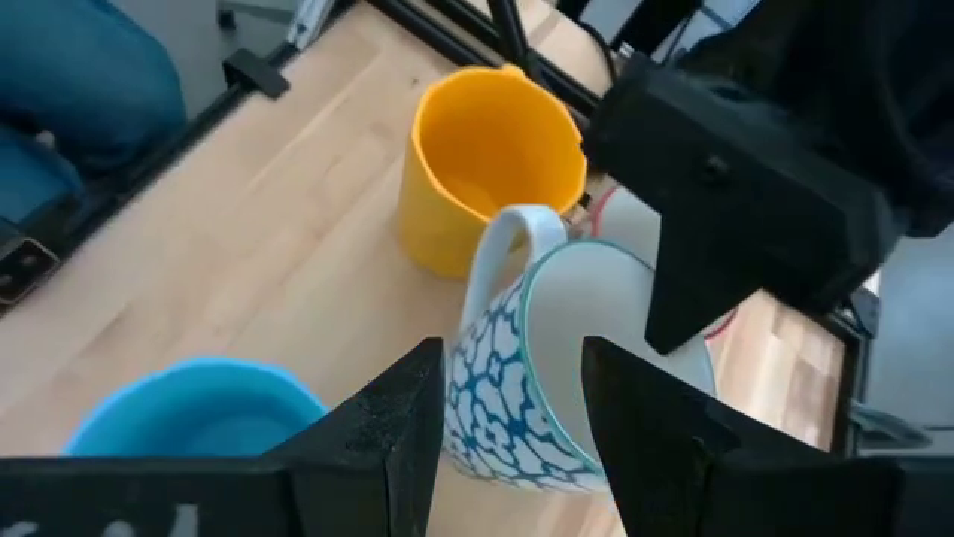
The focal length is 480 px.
**Question:** Estimate how far from the lens the blue mug at 219,407 is.
**Answer:** approximately 19.9 cm

**Question:** Where does the blue mug at 219,407 sit, left or right, with respect to the gripper?
**Answer:** left

**Question:** Please report the up or down distance, in the wrist camera image, between the gripper's pointing line and the blue mug at 219,407.
**Answer:** down 6.7 cm

